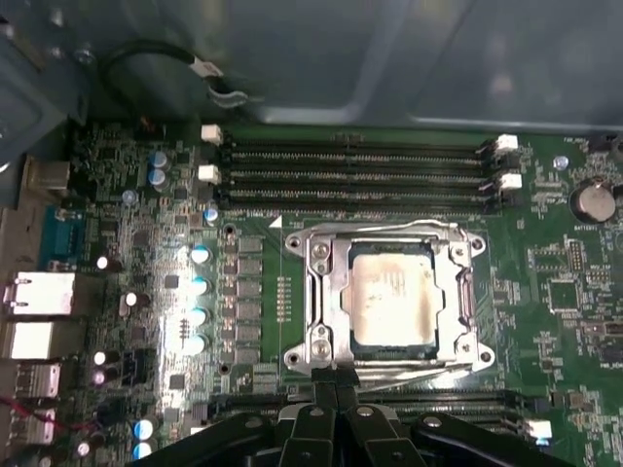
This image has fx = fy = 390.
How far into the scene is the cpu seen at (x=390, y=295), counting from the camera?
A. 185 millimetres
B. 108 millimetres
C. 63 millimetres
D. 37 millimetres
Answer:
A
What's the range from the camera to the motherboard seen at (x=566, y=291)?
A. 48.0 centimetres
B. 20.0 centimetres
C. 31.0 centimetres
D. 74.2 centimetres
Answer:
B
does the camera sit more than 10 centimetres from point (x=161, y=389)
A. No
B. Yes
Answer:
B
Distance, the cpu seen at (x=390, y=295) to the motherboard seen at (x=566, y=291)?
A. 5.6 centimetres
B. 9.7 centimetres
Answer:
B
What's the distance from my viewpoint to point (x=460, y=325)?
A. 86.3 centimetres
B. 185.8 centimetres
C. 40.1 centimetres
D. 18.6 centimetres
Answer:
D
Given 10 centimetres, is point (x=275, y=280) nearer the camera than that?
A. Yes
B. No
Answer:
B
